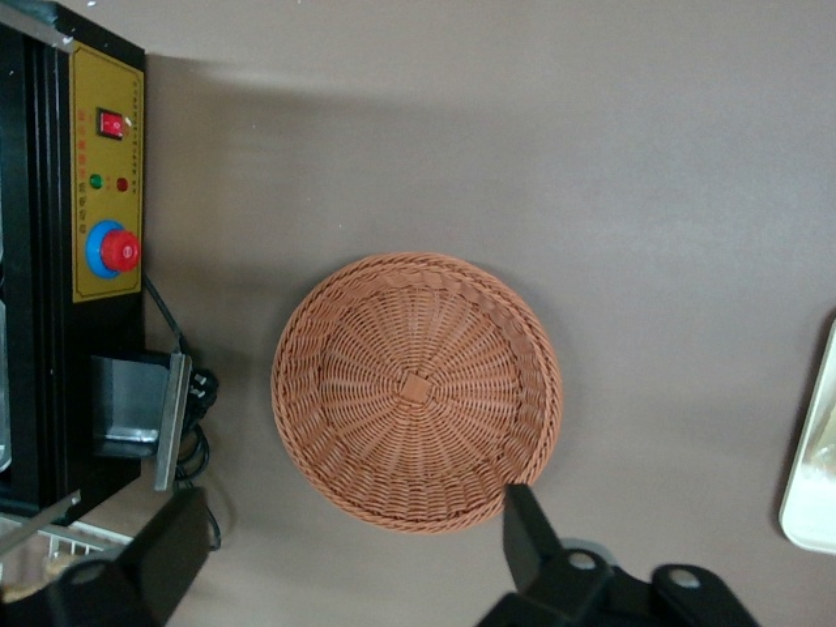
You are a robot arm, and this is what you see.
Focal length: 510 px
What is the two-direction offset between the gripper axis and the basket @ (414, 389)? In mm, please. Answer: Go 7 millimeters to the right and 85 millimeters down.
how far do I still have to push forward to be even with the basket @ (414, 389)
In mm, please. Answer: About 373 millimeters along the axis.
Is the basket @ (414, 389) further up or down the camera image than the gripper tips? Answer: The basket @ (414, 389) is further up in the camera image.
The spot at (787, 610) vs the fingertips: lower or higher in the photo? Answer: The spot at (787, 610) is lower in the photo.
